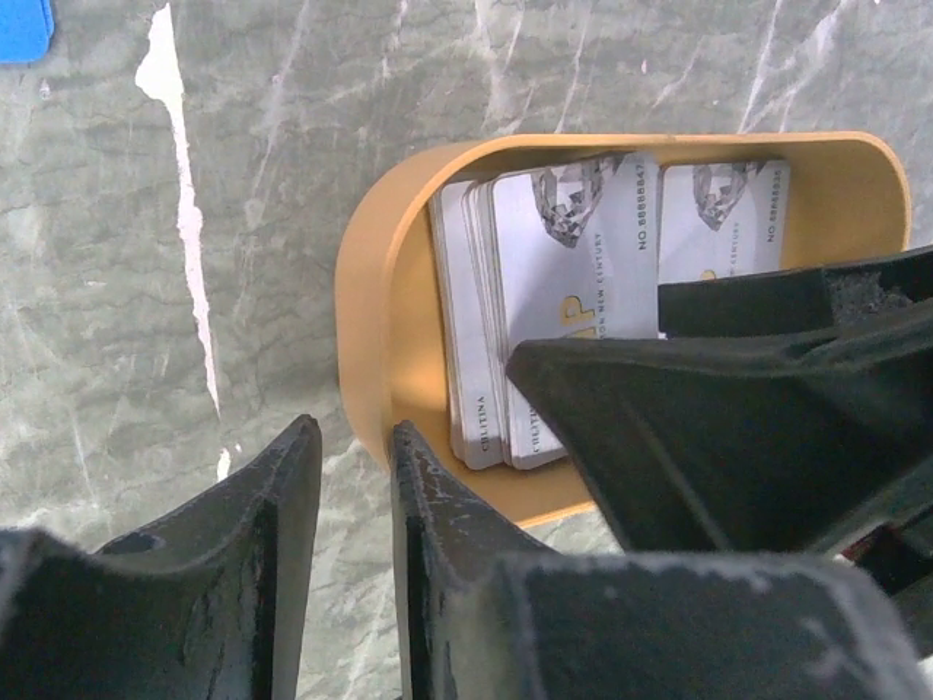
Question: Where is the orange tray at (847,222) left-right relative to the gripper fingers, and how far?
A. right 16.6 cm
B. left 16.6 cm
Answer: A

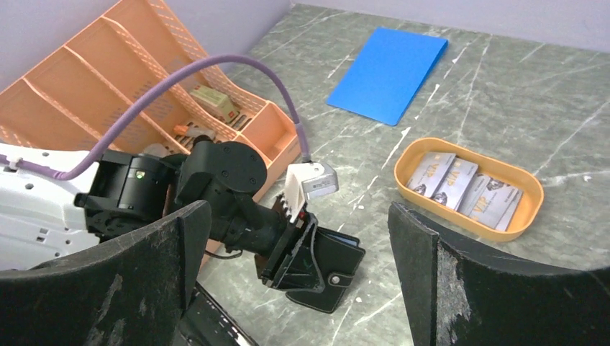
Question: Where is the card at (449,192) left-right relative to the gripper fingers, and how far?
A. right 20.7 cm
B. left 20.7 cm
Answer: A

